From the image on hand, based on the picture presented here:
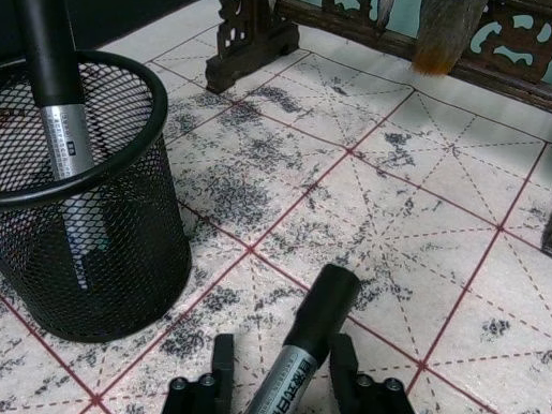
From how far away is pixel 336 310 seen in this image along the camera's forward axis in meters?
0.187

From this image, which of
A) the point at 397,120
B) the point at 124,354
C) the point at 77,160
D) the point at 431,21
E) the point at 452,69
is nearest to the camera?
the point at 77,160

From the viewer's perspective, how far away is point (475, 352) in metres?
0.191

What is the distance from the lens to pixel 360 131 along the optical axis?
0.298m

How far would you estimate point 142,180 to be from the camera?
5.83 inches

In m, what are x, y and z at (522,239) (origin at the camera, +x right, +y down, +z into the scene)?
(0.137, 0.018, 0.235)

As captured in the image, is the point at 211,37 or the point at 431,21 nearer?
the point at 431,21

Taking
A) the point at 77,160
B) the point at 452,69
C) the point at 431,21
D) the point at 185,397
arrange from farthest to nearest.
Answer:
the point at 452,69
the point at 431,21
the point at 77,160
the point at 185,397

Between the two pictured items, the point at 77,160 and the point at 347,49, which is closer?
the point at 77,160

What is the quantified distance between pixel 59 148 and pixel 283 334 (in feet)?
0.408

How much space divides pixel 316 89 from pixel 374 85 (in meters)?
0.047

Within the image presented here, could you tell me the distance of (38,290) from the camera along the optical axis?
0.159m

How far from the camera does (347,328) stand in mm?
198

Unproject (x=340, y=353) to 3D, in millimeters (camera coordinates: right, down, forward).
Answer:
(24, 55, 157)

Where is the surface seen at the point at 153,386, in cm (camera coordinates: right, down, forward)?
(-5.2, 7.7, 17.7)

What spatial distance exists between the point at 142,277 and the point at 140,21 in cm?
31.9

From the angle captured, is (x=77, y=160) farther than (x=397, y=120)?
No

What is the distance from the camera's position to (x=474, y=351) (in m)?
0.191

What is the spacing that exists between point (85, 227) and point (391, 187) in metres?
0.183

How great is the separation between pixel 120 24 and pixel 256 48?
15.6 centimetres

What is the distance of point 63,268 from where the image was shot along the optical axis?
5.93 inches

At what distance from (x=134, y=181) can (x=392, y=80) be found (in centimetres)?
26.4

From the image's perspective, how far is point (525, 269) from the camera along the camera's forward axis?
0.221 meters
